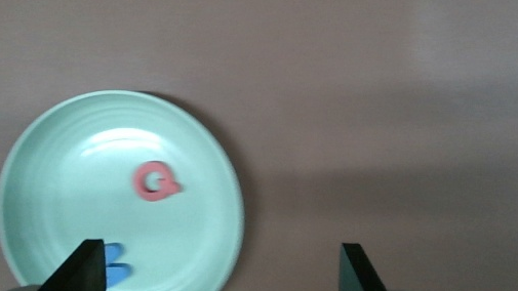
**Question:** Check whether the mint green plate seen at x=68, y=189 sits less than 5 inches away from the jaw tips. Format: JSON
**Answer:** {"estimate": false}

